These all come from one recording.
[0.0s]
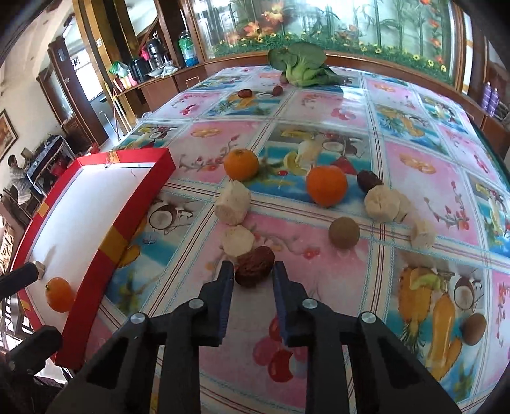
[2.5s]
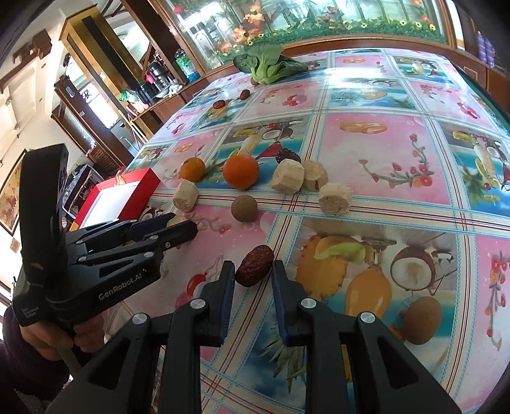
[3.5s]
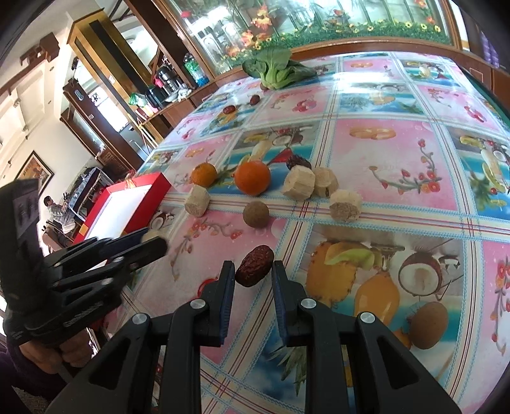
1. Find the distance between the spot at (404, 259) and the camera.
95 mm.
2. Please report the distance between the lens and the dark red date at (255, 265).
114 mm.
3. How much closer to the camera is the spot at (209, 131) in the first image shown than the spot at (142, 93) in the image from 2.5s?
1011 mm.
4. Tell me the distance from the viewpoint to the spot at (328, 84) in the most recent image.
282 mm.
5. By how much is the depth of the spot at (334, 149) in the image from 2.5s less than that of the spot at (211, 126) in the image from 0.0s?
102 mm.
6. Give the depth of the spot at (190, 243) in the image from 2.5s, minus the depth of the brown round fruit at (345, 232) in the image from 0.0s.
56 mm.
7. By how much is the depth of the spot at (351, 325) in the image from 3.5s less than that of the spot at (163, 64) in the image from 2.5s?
1204 mm.
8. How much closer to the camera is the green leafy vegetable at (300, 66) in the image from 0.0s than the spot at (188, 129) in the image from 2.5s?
83 mm.
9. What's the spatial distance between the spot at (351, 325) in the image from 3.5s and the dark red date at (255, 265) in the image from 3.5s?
66 mm.
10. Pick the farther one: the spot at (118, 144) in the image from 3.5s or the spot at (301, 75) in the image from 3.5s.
The spot at (118, 144) in the image from 3.5s.
